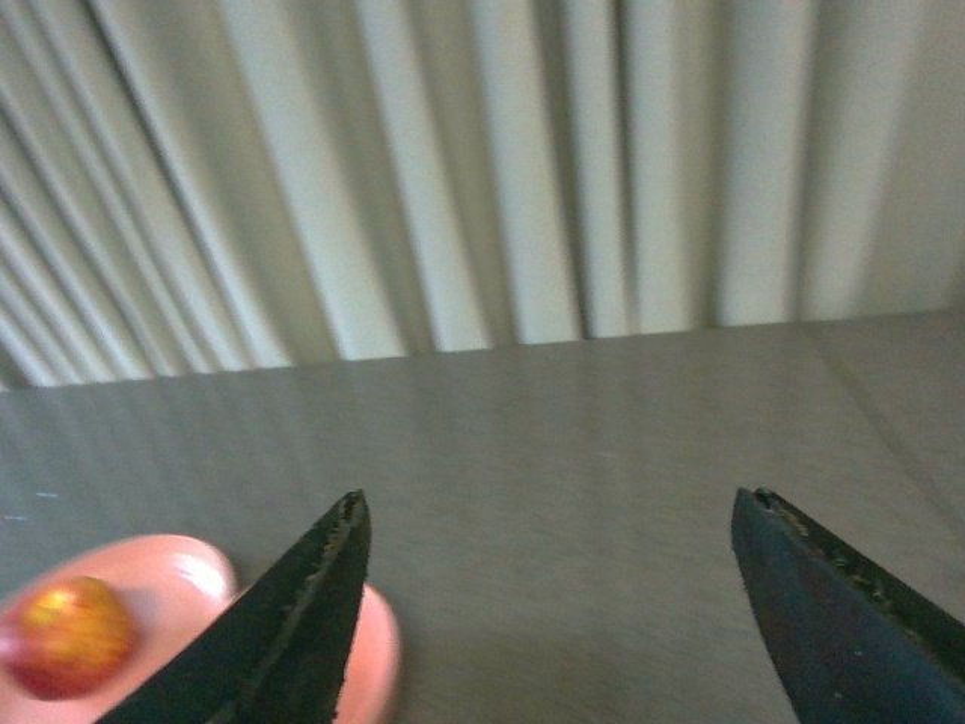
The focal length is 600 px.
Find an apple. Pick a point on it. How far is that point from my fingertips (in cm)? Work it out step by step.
Where the fingertips would meet: pixel (530, 504), depth ≈ 10.0 cm
Apple: pixel (68, 635), depth ≈ 38.8 cm
Ahead = object depth − fingertip depth = 38.8 − 10.0 = 28.8 cm
Right of the fingertips ≈ -27.9 cm
Down from the fingertips ≈ 15.2 cm
Distance = √(ahead² + right² + down²) = √(28.8² + (-27.9)² + 15.2²) = 42.9 cm
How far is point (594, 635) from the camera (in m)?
0.388
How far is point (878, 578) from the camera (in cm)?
7.5
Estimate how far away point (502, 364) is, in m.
0.692
